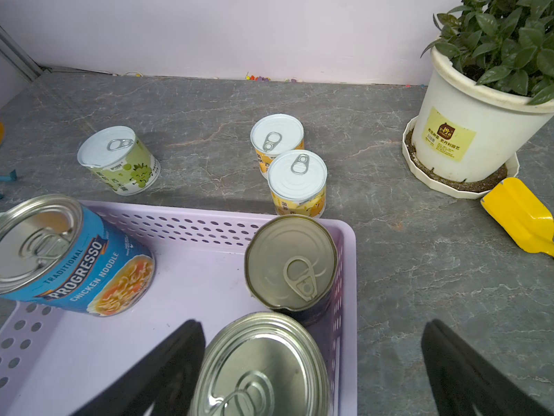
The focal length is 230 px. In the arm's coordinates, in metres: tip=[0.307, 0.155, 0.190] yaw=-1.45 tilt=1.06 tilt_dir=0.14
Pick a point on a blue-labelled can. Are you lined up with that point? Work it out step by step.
Blue-labelled can: at (53, 256)
Going straight down, the gripper lands at: (315, 349)
Offset right in the image ≈ -0.212 m
Offset up in the image ≈ 0.060 m
Image right, in the arm's axes = (cos(yaw), sin(yaw)) = (cos(-1.45), sin(-1.45)) = (0.121, -0.993)
Image up, in the arm's axes = (-sin(yaw), cos(yaw)) = (0.993, 0.121)
Move = offset right × image right + offset up × image up = -0.212 × (0.121, -0.993) + 0.060 × (0.993, 0.121) = (0.034, 0.218) m
Goal = tip + move = (0.307, 0.155) + (0.034, 0.218) = (0.341, 0.373) m
Length of the move = √(0.034² + 0.218²) = 0.221 m
Lined up (within 0.02 m)? 0.221 ≥ 0.02, so no
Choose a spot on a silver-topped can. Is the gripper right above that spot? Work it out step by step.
Silver-topped can: at (291, 260)
Going straight down, the gripper lands at: (315, 349)
Offset right in the image ≈ -0.018 m
Offset up in the image ≈ 0.057 m
Image right, in the arm's axes = (cos(yaw), sin(yaw)) = (cos(-1.45), sin(-1.45)) = (0.121, -0.993)
Image up, in the arm's axes = (-sin(yaw), cos(yaw)) = (0.993, 0.121)
Move = offset right × image right + offset up × image up = -0.018 × (0.121, -0.993) + 0.057 × (0.993, 0.121) = (0.054, 0.025) m
Goal = tip + move = (0.307, 0.155) + (0.054, 0.025) = (0.361, 0.180) m
Length of the move = √(0.054² + 0.025²) = 0.060 m
Lined up (within 0.02 m)? 0.060 ≥ 0.02, so no
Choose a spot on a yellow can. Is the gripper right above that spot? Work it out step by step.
Yellow can: at (298, 171)
Going straight down, the gripper lands at: (315, 349)
Offset right in the image ≈ -0.021 m
Offset up in the image ≈ 0.183 m
Image right, in the arm's axes = (cos(yaw), sin(yaw)) = (cos(-1.45), sin(-1.45)) = (0.121, -0.993)
Image up, in the arm's axes = (-sin(yaw), cos(yaw)) = (0.993, 0.121)
Move = offset right × image right + offset up × image up = -0.021 × (0.121, -0.993) + 0.183 × (0.993, 0.121) = (0.179, 0.043) m
Goal = tip + move = (0.307, 0.155) + (0.179, 0.043) = (0.486, 0.198) m
Length of the move = √(0.179² + 0.043²) = 0.184 m
Lined up (within 0.02 m)? 0.184 ≥ 0.02, so no
